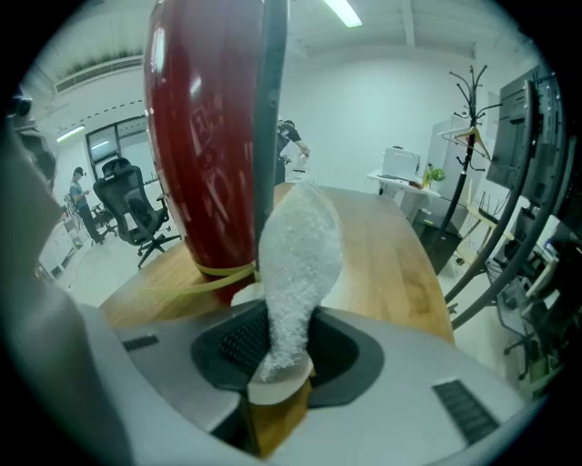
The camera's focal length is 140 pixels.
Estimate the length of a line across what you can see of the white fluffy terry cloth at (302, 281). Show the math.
True size ≈ 4.5 cm
Endpoints: (263, 281), (335, 281)
Apparent size = 335 − 263 = 72 px
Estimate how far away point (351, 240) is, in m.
0.30
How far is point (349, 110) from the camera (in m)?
1.61
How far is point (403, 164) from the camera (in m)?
0.90
